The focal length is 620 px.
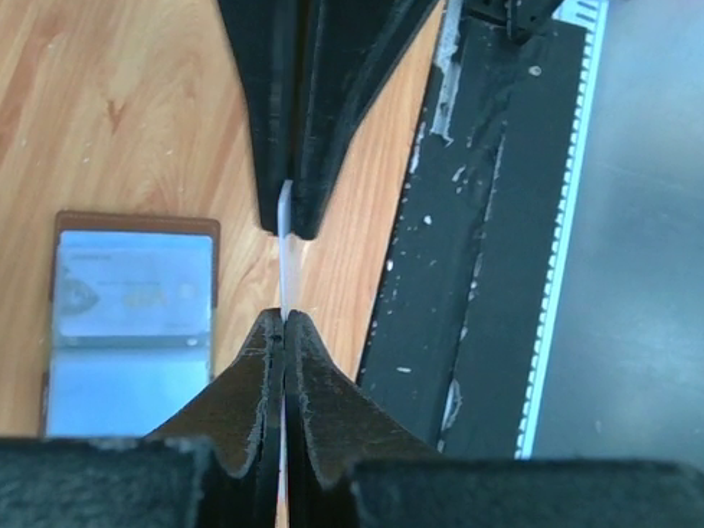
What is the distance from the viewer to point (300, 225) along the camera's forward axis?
0.481ft

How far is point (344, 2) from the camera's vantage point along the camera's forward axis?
0.107 metres

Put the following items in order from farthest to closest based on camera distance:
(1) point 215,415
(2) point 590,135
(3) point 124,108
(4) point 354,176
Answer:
(2) point 590,135, (4) point 354,176, (3) point 124,108, (1) point 215,415

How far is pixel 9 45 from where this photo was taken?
385 mm

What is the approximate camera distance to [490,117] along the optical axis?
1.554 feet

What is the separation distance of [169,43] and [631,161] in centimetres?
35.9

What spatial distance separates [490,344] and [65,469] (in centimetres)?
42.8

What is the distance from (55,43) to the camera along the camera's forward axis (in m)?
0.393

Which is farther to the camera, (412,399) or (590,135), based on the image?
(590,135)

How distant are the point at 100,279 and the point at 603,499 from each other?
1.242ft

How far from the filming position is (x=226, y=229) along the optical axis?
0.408m

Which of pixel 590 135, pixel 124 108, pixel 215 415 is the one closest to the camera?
pixel 215 415

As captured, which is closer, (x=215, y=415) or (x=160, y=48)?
(x=215, y=415)

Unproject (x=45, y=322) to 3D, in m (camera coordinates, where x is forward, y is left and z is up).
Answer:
(0.367, 0.189, -0.037)

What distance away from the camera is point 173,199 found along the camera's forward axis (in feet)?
1.316

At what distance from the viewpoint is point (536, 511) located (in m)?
0.032

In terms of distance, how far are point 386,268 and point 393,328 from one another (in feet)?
0.138

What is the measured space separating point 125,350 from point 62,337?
3.9 centimetres

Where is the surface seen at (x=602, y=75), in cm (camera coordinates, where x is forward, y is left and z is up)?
(50.7, -19.6, 14.9)

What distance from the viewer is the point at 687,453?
1.561 feet

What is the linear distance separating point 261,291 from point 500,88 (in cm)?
23.9

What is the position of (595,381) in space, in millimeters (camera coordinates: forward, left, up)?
(463, -172, -84)

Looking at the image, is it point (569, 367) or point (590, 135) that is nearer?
point (569, 367)
